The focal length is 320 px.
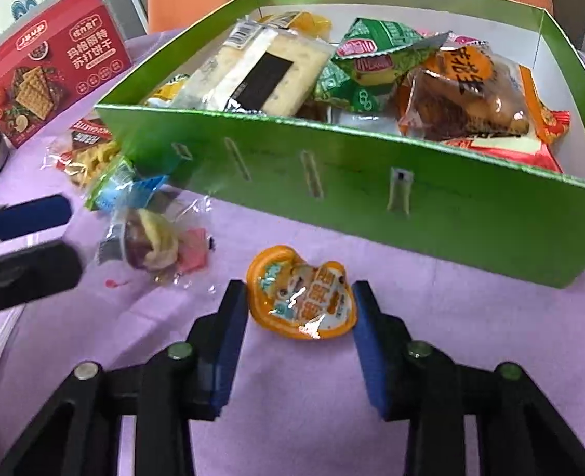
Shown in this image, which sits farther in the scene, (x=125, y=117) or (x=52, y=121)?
(x=52, y=121)

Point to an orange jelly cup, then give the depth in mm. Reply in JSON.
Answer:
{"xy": [301, 298], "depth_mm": 115}

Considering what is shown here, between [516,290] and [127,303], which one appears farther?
[127,303]

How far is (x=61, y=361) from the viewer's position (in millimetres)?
145

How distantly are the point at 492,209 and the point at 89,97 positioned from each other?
1.543 ft

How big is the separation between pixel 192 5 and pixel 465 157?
95.7 centimetres

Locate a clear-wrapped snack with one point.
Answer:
(156, 241)

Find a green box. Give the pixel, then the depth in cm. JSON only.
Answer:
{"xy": [363, 194], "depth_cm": 12.3}

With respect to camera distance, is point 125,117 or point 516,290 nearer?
point 516,290

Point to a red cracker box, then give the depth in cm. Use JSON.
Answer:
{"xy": [52, 64], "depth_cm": 29.3}

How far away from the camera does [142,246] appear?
0.466 feet

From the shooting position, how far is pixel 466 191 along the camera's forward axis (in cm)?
9.5

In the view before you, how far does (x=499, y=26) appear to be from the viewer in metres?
0.18

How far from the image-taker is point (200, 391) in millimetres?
70

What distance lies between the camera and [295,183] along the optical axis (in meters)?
0.14

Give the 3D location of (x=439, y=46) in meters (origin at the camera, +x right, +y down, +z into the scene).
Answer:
(0.065, -0.082, 0.111)

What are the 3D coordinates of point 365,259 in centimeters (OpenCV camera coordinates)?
(3.4, 1.1, 14.8)

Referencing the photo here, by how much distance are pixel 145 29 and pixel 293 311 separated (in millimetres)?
1618

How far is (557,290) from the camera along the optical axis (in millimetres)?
114

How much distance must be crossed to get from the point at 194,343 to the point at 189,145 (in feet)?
0.33

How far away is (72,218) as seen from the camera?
20.9cm
